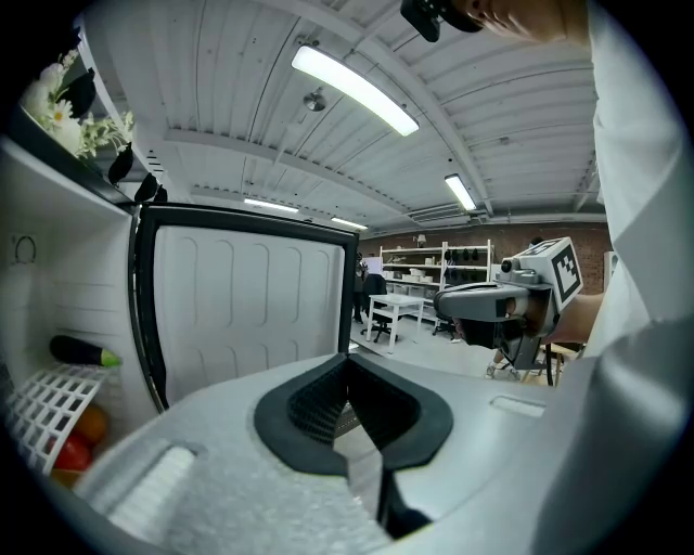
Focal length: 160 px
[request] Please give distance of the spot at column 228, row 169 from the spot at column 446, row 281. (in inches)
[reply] Around 198.3 in.
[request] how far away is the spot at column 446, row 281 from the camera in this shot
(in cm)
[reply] It's roughly 340.0 cm from the lens.
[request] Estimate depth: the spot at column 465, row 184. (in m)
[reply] The camera is 2.354 m from the spot at column 465, row 184.
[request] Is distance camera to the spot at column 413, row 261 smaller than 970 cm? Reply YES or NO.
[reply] YES.
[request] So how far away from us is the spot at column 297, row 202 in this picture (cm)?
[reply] Roughly 390.3 cm from the viewpoint.
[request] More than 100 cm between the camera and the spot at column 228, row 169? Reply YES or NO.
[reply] YES.
